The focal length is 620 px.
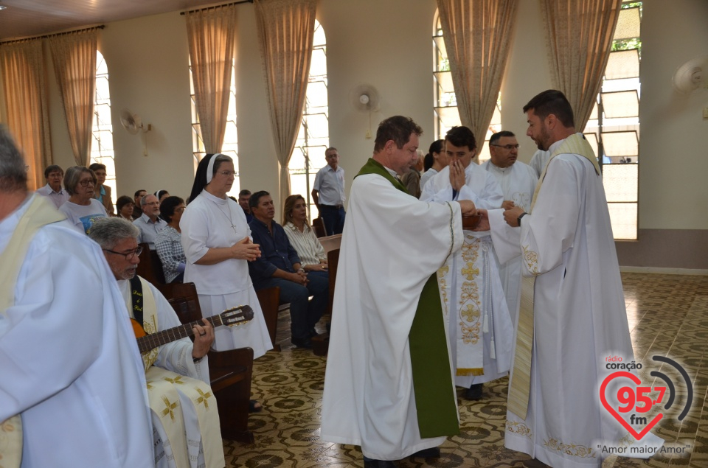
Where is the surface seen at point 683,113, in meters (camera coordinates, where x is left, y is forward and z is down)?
(-4.95, 9.26, -1.81)

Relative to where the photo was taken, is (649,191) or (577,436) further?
(649,191)

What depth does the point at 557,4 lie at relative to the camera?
384 inches

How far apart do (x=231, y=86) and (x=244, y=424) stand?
34.5ft

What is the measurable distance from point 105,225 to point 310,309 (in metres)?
3.58

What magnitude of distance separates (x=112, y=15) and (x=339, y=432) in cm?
1306

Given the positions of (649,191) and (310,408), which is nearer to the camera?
(310,408)

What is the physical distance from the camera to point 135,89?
46.8ft

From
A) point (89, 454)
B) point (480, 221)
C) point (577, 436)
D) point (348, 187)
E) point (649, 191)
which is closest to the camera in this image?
point (89, 454)

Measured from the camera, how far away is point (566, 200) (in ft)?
10.3

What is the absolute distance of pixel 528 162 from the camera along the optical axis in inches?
406

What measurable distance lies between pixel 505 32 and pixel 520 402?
824 cm

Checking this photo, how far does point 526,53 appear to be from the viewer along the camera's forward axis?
1021 centimetres

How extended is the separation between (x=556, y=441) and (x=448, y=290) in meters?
1.53

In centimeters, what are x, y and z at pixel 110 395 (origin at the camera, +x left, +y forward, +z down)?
(63, 160, 42)

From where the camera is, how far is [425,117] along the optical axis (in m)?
11.2

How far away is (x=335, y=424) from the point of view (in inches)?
131

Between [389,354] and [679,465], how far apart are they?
1.68 m

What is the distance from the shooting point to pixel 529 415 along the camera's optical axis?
3367 millimetres

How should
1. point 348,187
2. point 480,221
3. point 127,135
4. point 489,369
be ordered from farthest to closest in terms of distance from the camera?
point 127,135 → point 348,187 → point 489,369 → point 480,221

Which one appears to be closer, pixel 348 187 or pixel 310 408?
pixel 310 408

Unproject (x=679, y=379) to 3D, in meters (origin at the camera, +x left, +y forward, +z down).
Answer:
(-2.53, 4.79, 1.13)

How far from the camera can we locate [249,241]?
418cm
